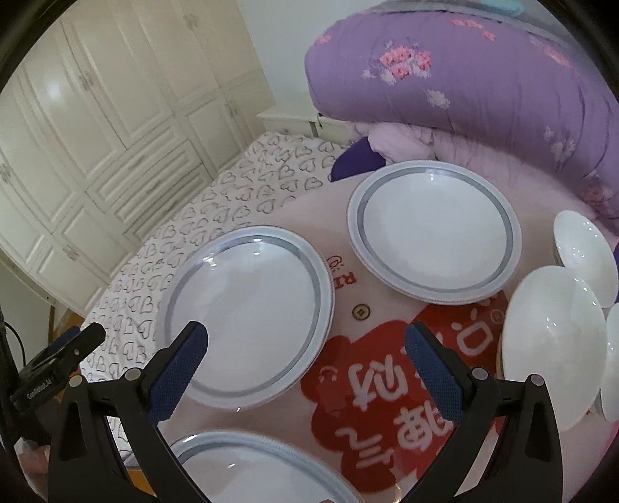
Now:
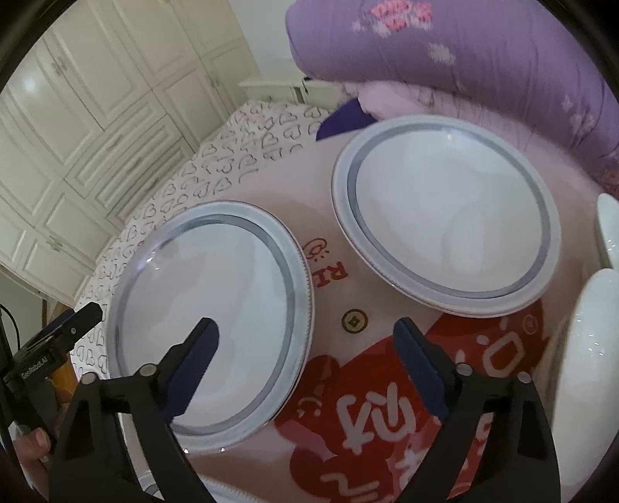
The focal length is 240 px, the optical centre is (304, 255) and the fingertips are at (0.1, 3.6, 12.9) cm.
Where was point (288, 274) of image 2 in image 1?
[316, 279]
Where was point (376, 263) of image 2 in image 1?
[378, 272]
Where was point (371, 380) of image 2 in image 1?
[373, 353]
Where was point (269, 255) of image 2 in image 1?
[301, 266]
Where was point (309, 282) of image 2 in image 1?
[331, 286]
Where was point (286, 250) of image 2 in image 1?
[315, 263]
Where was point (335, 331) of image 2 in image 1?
[347, 319]
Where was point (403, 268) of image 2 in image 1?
[399, 275]
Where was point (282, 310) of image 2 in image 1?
[310, 307]
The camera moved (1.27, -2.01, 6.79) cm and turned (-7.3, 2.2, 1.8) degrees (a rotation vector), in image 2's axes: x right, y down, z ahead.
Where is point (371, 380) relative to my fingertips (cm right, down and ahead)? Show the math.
Same point in image 1: (373, 353)
Lens distortion: too large to triangulate
Depth ≈ 12.9 cm
Right of the camera ≈ 4.1 cm
Down from the camera ≈ 7.8 cm
From the fingertips = (right, down, depth) − fingertips = (4.1, 7.8, 12.9) − (0.1, 3.6, 12.9) = (4.0, 4.2, 0.0) cm
If I closed now, would that point be between the fingertips? no
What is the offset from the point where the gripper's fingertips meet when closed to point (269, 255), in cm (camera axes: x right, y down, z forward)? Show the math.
Same point in image 1: (301, 266)
Lens distortion: small
With the camera's turn undone = (301, 266) rotated by (7.3, -2.2, -1.8) degrees = (292, 236)
Parallax in x = 292 − 269 = 23 px
Pixels from centre = 292 − 304 = -12 px
Depth = (focal length × move right − pixels from centre × move ahead) ÷ parallax = (240 × 1.27 − (-12) × 6.79) ÷ 23 = (304.8 − (-81.48)) ÷ 23 = 386.28 ÷ 23 = 16.8 cm
Right of the camera = (x − centre x) × depth ÷ focal length = (269 − 304) × 16.8 ÷ 240 = -2.5 cm
Down from the camera = (y − centre y) × depth ÷ focal length = (255 − 255) × 16.8 ÷ 240 = 0.0 cm
From the fingertips = (right, down, depth) − fingertips = (-2.5, 0.0, 16.8) − (0.1, 3.6, 12.9) = (-2.6, -3.6, 3.9) cm
If I closed now, would that point be between the fingertips? no
